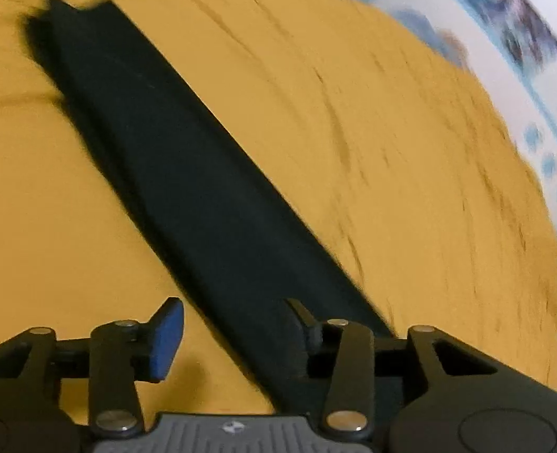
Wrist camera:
The scene depth at pixel 539,122 is 1.573 meters.
The scene depth at pixel 150,212 is 0.218 meters.
The scene depth at pixel 490,261 is 0.865 meters.
The scene depth at pixel 57,264 is 0.169 meters.
The scene depth at pixel 270,106 is 0.458 meters.
